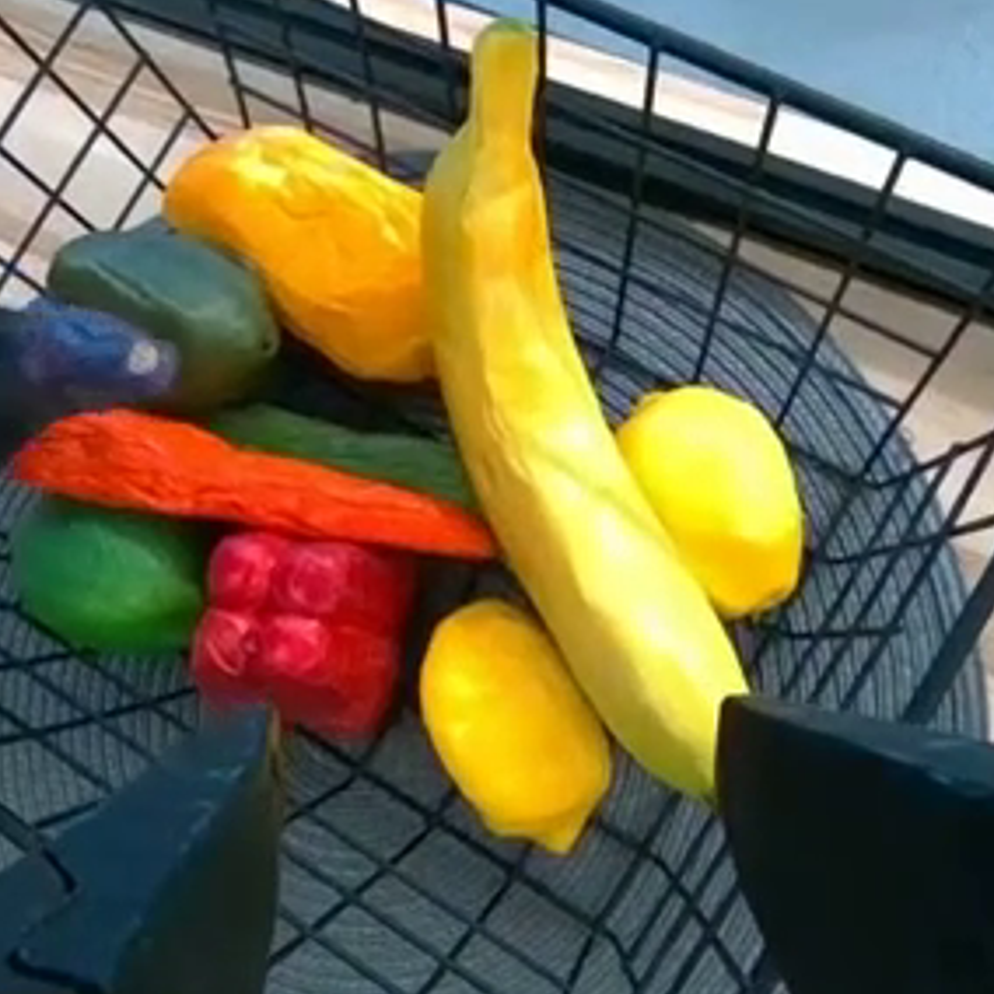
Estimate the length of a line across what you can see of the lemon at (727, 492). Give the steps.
Real size ≈ 6.4 cm
Edges: (668, 392), (787, 594)
Size in pixels = √((787 − 668)² + (594 − 392)²) = 234 px
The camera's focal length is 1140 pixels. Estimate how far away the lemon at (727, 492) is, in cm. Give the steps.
Depth = focal length × real size / size in pixels = 1140 × 6.4 / 234 = 31.2 cm
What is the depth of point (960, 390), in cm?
34.3
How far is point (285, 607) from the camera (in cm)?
29.9
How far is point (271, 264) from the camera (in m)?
0.338
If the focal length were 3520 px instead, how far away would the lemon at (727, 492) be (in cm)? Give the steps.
Depth = focal length × real size / size in pixels = 3520 × 6.4 / 234 = 96.3 cm
